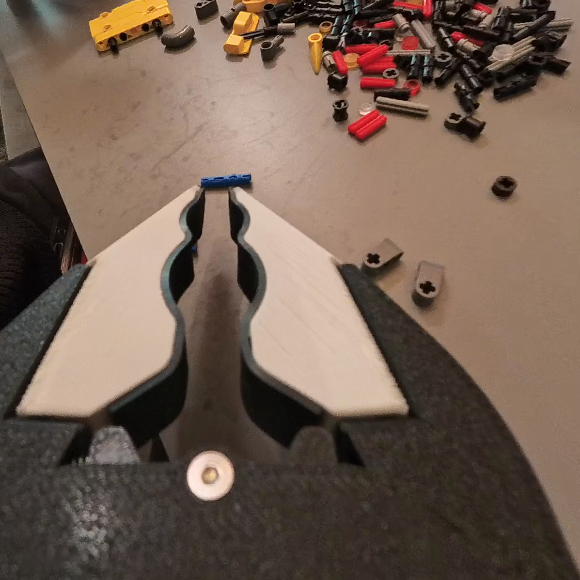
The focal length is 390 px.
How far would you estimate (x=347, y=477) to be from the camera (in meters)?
0.059

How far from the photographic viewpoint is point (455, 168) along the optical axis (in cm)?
17.2

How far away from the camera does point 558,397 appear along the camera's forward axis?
14.0 cm

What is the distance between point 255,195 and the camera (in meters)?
0.175

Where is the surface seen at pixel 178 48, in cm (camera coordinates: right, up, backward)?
(-7.2, 15.4, -21.8)

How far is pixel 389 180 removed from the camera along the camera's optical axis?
0.172m

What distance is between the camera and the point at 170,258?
9.4 centimetres

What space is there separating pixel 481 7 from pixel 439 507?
0.234 meters

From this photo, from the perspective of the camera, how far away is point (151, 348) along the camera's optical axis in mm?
74

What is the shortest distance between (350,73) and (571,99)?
0.094 m

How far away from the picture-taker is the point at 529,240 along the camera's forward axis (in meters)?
0.159

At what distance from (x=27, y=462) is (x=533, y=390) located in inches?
5.50

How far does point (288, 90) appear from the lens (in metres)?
0.197

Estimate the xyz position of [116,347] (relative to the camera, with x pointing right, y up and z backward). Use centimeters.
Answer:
(-3.4, -1.1, -7.2)

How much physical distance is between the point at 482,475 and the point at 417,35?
21.0 cm

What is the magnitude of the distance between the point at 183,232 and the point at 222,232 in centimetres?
6.8

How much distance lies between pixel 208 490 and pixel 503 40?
228 mm

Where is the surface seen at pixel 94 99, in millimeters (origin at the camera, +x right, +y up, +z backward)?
(-121, 118, -208)
